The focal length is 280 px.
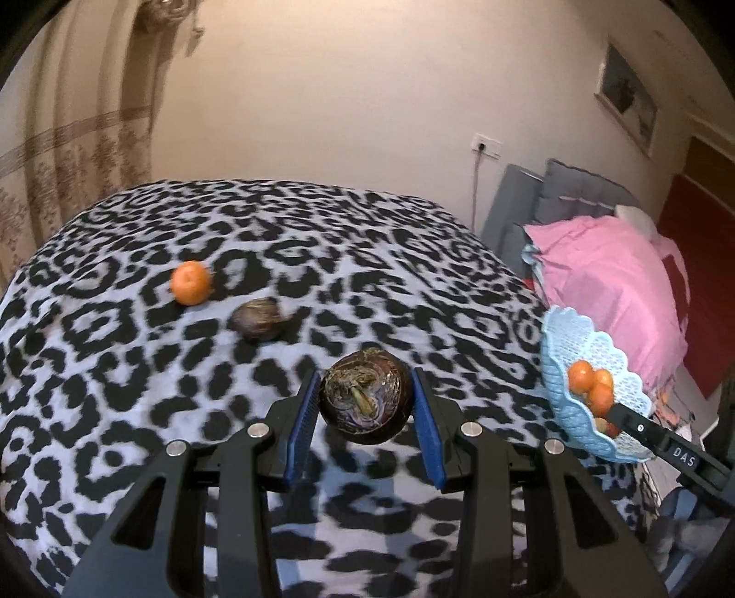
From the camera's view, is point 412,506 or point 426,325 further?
point 426,325

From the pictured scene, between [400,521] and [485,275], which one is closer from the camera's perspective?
[400,521]

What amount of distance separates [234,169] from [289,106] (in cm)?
34.7

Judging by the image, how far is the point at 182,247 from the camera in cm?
27.4

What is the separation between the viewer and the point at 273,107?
34.99 inches

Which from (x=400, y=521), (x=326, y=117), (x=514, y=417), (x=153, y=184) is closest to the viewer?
(x=400, y=521)

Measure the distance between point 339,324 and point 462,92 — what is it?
129.8 cm

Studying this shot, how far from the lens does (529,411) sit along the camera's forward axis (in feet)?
0.74

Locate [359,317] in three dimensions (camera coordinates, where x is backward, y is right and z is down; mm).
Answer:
(-271, -5, 13)

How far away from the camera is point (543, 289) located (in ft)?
3.64

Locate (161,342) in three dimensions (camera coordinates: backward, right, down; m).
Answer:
(-0.189, -0.168, 0.032)

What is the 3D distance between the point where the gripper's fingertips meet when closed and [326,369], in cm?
9.3

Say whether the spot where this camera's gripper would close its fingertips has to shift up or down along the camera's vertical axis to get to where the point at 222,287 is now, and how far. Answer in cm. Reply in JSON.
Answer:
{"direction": "up", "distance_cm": 5.1}

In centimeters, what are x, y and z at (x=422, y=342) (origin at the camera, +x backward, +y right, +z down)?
(-26.6, 5.6, 3.7)

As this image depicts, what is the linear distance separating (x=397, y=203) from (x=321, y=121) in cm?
72.8

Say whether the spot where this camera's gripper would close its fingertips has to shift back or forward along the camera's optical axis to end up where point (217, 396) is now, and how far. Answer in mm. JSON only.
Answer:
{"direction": "forward", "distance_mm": 44}

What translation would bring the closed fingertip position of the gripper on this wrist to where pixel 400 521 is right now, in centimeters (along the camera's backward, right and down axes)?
(-0.7, 2.3, 10.1)

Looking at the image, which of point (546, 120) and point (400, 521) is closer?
point (400, 521)

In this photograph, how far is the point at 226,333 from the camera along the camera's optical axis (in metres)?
0.22

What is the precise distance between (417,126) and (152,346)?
4.121 feet

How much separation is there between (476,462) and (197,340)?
0.22 metres

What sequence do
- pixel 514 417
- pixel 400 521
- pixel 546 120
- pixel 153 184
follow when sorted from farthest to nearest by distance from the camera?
pixel 546 120
pixel 153 184
pixel 514 417
pixel 400 521

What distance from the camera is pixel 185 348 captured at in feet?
0.64

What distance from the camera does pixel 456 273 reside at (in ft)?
1.25

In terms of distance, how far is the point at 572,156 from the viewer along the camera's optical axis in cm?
122.5

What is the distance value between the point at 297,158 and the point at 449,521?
48.15 inches

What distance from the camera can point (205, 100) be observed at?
78.5 cm
